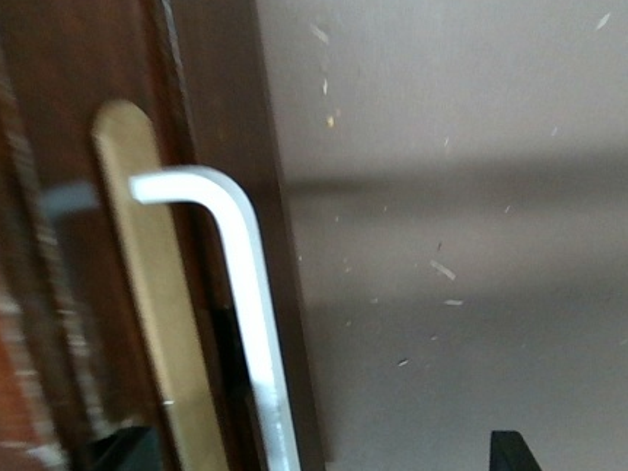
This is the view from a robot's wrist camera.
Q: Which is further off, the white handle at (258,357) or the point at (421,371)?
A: the point at (421,371)
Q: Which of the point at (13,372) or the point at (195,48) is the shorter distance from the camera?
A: the point at (13,372)
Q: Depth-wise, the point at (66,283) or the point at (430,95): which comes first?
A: the point at (66,283)
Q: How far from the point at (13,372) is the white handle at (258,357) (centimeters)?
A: 7.0 centimetres
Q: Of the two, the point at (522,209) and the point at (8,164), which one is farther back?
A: the point at (522,209)
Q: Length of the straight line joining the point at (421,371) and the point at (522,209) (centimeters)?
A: 11.5 centimetres
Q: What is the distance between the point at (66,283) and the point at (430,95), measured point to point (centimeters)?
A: 21.2 centimetres
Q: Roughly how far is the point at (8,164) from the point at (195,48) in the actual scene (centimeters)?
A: 10.4 centimetres
